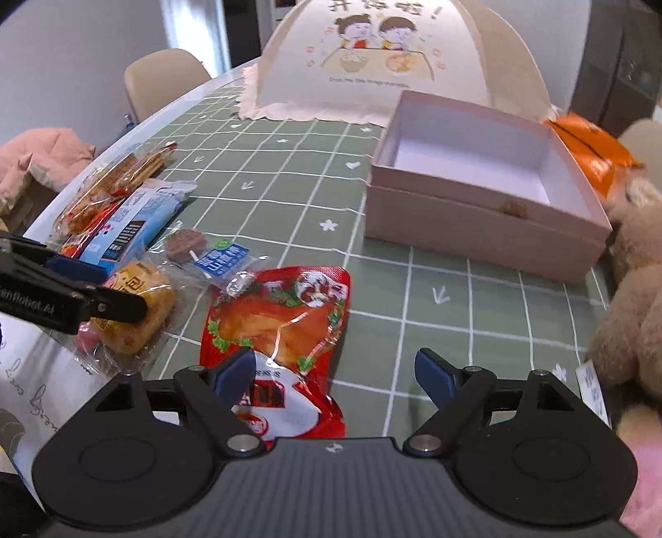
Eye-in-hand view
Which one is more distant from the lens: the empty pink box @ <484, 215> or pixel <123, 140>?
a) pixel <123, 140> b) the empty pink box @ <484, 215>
a) pixel <123, 140>

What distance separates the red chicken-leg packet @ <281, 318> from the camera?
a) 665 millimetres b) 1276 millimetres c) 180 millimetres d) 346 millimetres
c) 180 millimetres

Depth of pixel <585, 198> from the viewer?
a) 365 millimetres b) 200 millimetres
b) 200 millimetres

